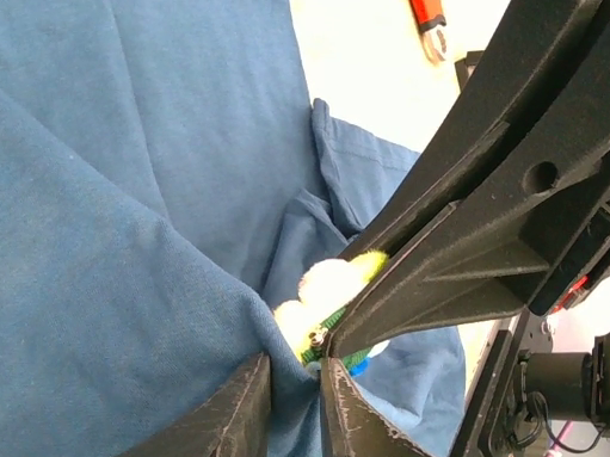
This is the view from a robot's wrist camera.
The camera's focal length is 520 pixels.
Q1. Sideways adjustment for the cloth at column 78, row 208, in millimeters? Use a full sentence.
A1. In the left-right direction, the cloth at column 78, row 208 is displaced from the claw by 73 millimeters left.

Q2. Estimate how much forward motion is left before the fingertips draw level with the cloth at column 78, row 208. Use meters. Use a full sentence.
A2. Depth-wise, along the approach, the cloth at column 78, row 208 lies in front of the fingers by 0.050 meters.

